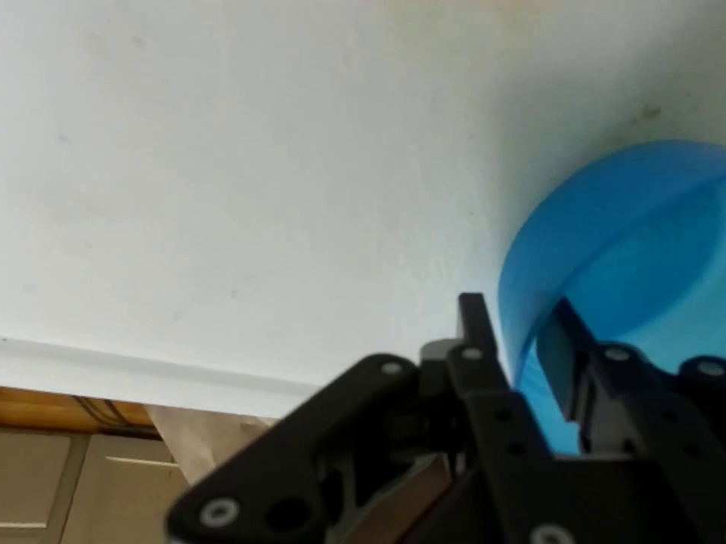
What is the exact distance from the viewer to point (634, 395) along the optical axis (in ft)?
0.331

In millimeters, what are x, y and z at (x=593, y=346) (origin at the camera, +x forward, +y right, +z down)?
(130, 56, 18)

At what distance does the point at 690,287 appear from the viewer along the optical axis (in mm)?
200

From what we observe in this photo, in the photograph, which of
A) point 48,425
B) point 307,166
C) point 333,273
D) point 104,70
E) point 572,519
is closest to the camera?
point 572,519

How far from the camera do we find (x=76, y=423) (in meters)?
1.869

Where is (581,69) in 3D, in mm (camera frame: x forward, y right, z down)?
(155, 63, -58)

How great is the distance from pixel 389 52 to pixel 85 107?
2.98 inches

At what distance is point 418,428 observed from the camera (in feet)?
0.391

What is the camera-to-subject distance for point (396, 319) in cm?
19.7

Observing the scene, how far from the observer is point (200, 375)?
0.198 meters

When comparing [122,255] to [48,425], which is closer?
[122,255]

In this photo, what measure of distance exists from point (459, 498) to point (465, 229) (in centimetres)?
10.8

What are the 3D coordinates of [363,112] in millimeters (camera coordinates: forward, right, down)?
(152, 0, -44)

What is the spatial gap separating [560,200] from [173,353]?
134mm

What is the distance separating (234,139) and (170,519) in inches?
3.91

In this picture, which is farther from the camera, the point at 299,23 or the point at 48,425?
the point at 48,425

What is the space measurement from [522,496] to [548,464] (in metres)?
0.011

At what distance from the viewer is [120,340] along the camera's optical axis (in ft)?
0.602

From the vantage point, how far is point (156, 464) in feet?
6.258

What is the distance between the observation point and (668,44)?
0.155 m

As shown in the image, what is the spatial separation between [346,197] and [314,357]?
6.5cm

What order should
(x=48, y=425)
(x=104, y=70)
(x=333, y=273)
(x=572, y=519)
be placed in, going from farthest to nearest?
(x=48, y=425)
(x=333, y=273)
(x=104, y=70)
(x=572, y=519)

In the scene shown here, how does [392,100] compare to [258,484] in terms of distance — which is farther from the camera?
[392,100]
